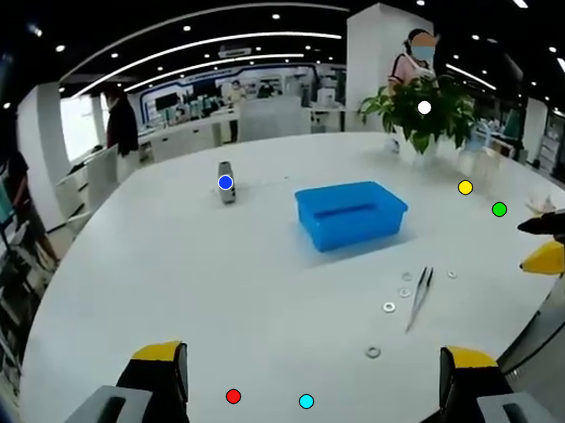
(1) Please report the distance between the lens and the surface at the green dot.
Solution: 408 millimetres
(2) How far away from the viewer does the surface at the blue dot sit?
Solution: 492 millimetres
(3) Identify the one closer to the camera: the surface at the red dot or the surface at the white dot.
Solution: The surface at the red dot
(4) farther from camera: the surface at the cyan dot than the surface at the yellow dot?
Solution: No
